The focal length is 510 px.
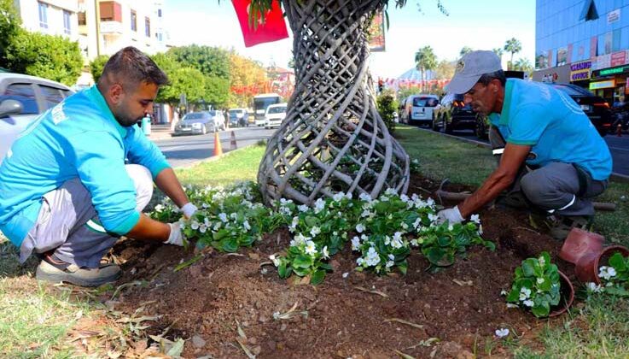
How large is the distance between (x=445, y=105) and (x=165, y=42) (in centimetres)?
5235

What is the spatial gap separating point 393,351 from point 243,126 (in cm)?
4609

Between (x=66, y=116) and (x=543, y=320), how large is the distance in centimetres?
253

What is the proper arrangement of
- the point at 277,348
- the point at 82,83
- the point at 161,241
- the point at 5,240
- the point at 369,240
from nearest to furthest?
the point at 277,348 → the point at 369,240 → the point at 161,241 → the point at 5,240 → the point at 82,83

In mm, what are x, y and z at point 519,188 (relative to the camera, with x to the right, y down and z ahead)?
(1414, 62, 3504)

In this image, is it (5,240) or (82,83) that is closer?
(5,240)

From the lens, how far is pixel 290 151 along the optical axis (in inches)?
127

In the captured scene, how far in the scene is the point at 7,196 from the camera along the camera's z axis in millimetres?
2730

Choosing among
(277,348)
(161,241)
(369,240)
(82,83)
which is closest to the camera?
(277,348)

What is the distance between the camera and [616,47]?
40719 mm

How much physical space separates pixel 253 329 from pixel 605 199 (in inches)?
176

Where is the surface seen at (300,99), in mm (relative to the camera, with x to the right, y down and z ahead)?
(-87, -511, 3248)

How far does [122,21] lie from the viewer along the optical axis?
4494 centimetres

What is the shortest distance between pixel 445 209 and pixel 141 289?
1.76 meters

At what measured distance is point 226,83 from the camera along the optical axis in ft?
196

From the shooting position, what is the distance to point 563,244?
258 centimetres

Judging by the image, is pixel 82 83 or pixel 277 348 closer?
pixel 277 348

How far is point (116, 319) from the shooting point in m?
2.37

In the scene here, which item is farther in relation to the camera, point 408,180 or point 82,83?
point 82,83

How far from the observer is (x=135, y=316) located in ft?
7.73

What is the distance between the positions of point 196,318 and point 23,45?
88.7 ft

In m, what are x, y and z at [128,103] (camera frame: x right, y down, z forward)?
(-1.02, -0.41, 2.78)

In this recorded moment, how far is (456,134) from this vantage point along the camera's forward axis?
19406 millimetres
